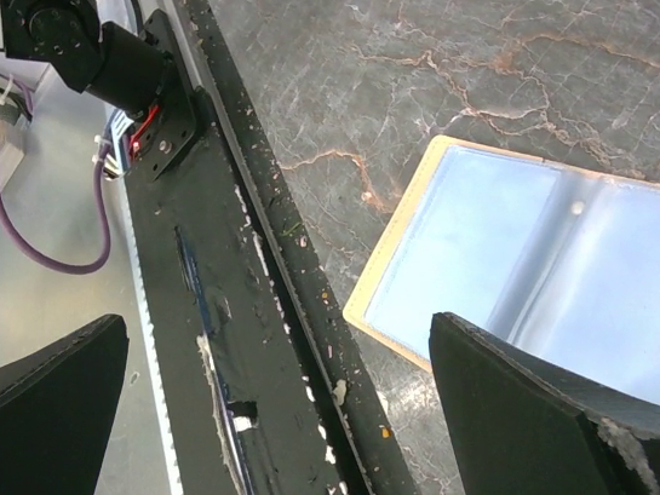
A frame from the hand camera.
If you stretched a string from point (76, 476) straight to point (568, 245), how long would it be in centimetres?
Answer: About 18.8 centimetres.
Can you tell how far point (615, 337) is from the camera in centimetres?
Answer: About 19.4 centimetres.
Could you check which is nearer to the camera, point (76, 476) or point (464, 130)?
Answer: Point (76, 476).
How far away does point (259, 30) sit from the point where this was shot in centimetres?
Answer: About 40.4 centimetres.
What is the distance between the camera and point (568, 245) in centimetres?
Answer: About 21.2 centimetres.
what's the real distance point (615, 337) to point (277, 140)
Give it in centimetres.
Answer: About 23.4 centimetres.
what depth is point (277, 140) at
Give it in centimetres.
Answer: About 35.2 centimetres.
